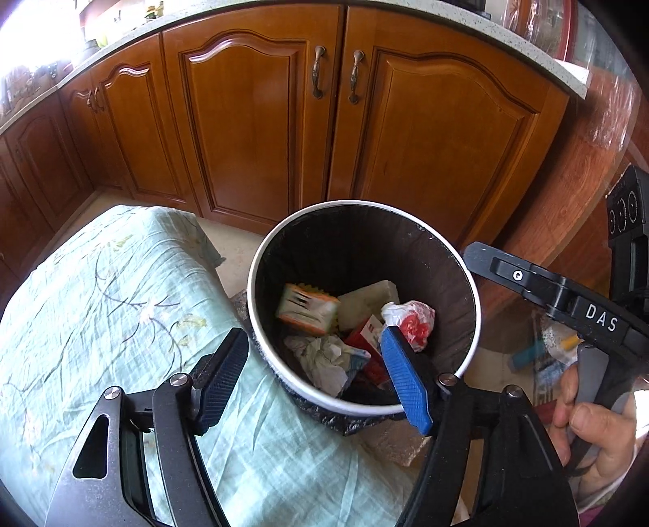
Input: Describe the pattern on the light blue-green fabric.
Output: Embroidered-looking flowers and stems
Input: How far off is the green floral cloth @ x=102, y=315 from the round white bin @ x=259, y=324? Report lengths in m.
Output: approx. 0.183m
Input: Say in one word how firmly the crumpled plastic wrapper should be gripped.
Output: Gently
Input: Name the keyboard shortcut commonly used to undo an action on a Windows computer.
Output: Ctrl+Z
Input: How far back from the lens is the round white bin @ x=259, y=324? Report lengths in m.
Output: approx. 0.164m
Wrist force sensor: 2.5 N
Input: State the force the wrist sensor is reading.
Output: 2.5 N
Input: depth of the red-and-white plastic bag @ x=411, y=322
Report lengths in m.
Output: approx. 0.229m
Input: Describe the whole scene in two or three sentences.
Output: A round bin with a white rim and dark lining sits on the floor, holding some wrappers and small packages. Wooden cabinets with metal handles run behind it, and a pale blue-green floral fabric is on the left. Black gripper parts and a hand appear in the foreground.
